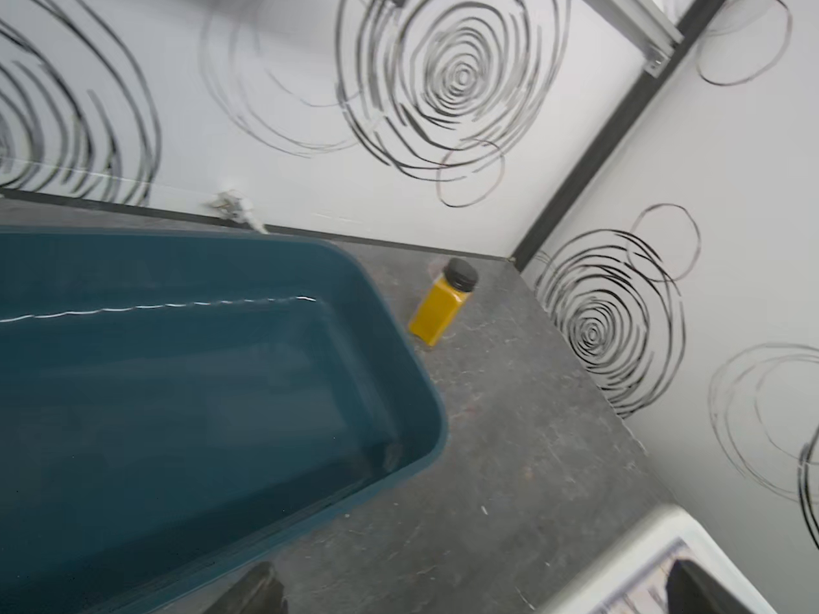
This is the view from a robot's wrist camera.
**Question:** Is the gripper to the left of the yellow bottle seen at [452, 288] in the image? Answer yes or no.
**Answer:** no

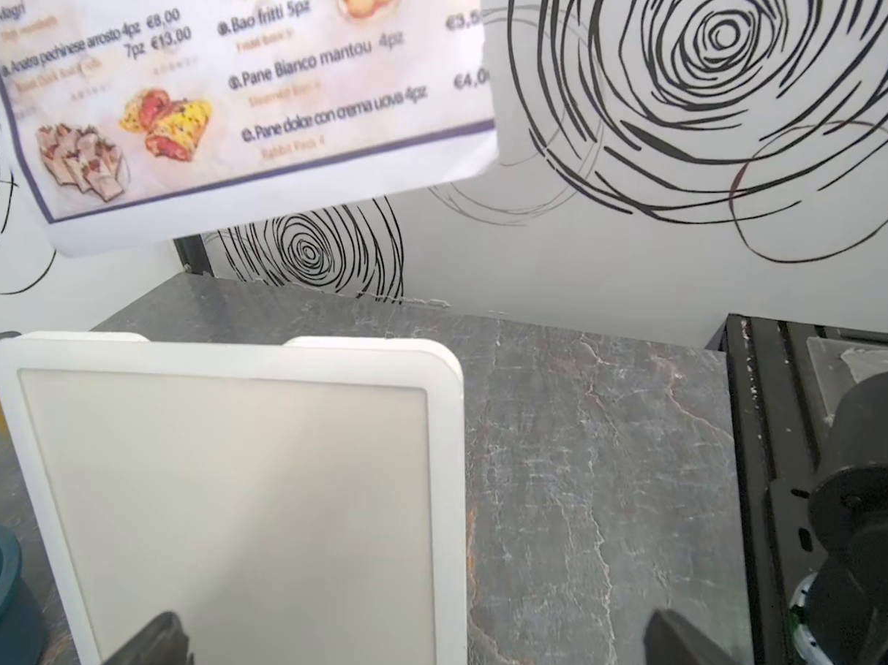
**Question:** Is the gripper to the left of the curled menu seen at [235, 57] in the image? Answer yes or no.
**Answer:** no

